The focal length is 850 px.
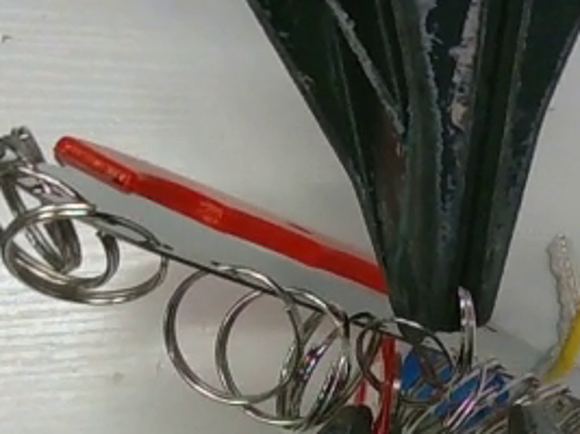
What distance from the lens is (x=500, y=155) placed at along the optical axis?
0.118 metres

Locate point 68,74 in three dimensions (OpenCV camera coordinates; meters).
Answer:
(-0.059, -0.038, 0.254)

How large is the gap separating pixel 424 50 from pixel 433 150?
15 mm

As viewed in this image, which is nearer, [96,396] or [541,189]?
[96,396]

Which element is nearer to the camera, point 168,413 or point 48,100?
point 168,413

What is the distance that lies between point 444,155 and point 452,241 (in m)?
0.015

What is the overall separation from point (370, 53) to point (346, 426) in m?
0.055

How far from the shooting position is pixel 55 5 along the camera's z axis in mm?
261

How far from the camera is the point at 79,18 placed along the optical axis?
26.0 centimetres

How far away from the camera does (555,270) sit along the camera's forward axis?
245 mm

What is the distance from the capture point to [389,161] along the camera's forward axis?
0.447 ft

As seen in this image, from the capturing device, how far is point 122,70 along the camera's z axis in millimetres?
256

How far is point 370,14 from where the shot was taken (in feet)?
0.422

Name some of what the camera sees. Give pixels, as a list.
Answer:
- keyring (253, 346)

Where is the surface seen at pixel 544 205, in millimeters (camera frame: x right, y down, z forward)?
(78, -4, 254)

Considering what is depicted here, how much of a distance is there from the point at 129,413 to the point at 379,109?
11.9cm

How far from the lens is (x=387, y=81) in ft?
0.416

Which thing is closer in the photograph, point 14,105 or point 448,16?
point 448,16
